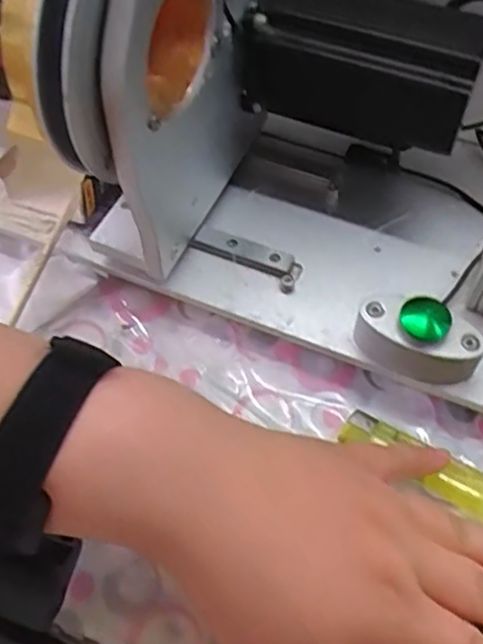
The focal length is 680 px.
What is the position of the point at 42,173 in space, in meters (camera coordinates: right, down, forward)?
(-0.114, -0.086, 0.387)

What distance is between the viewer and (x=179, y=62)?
31.6 cm

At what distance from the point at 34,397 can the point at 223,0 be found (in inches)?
7.62

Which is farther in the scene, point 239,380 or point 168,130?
point 239,380

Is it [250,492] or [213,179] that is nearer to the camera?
[250,492]

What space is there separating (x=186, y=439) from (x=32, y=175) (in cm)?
23.0

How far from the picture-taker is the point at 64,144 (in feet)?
0.865

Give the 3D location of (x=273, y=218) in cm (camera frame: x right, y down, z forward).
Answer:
(1.8, -6.0, 39.2)

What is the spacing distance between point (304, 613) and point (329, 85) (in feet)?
0.979

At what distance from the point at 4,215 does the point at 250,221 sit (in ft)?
0.474

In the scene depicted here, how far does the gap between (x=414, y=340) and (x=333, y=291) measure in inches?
2.37

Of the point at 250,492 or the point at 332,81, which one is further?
the point at 332,81

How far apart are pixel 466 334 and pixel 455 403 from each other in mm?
46

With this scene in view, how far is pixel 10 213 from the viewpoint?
394mm

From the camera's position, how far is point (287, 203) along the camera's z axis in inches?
15.63

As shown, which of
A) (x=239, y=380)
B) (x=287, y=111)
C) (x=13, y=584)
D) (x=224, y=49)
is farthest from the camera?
(x=287, y=111)

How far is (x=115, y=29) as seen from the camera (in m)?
0.239

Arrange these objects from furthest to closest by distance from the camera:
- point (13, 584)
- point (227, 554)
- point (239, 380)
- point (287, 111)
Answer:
point (287, 111) → point (239, 380) → point (13, 584) → point (227, 554)

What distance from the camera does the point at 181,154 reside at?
0.318 metres

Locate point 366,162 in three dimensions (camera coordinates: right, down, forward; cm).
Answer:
(7.6, -9.7, 41.2)

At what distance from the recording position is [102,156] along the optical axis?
0.916 feet

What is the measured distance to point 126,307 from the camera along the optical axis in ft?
1.266

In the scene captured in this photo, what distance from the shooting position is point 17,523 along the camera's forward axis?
0.233 metres
